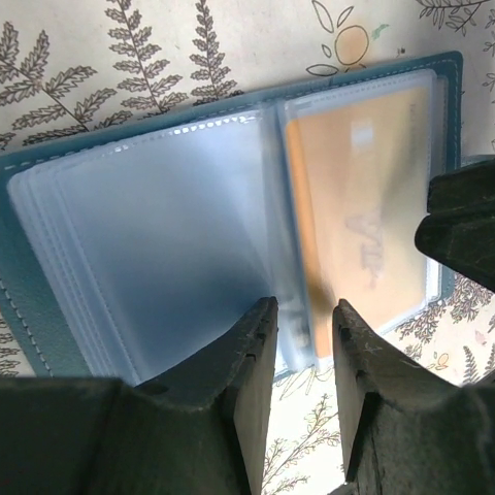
### Are my fingertips within 7.7 centimetres of the tan-gold credit card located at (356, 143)?
yes

